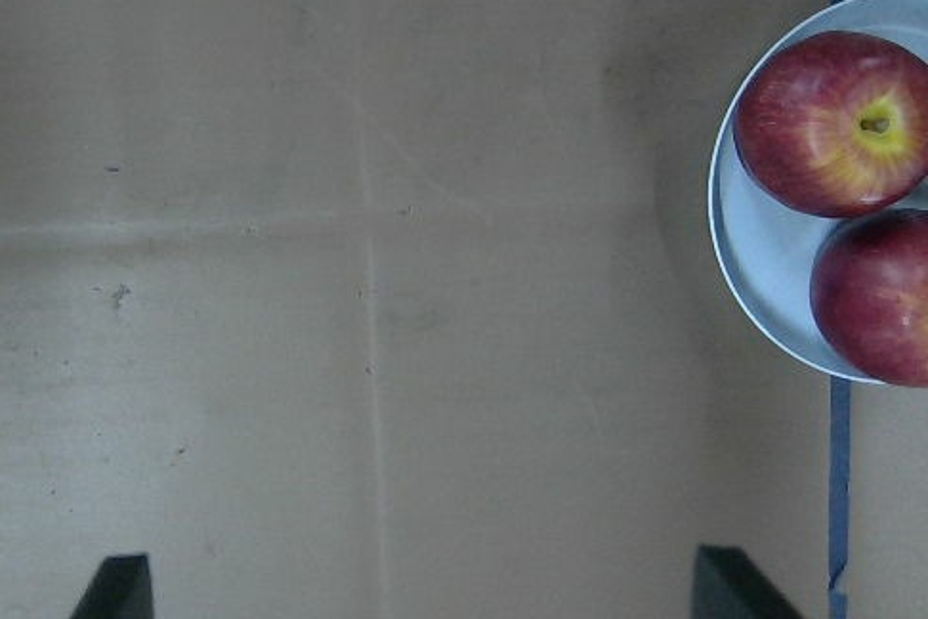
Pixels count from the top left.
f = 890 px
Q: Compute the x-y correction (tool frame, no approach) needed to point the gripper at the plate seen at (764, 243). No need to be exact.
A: The in-plane displacement between the gripper axis and the plate amounts to 18 centimetres to the right and 4 centimetres up.
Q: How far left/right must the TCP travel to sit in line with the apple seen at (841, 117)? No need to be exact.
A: With respect to the gripper tips, the lateral displacement of the apple seen at (841, 117) is 18 centimetres to the right.
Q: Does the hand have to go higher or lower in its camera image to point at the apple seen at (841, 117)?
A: The gripper, to aim squarely at the apple seen at (841, 117), must move in the image up.
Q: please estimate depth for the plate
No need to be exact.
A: The plate is at a depth of 42 centimetres.
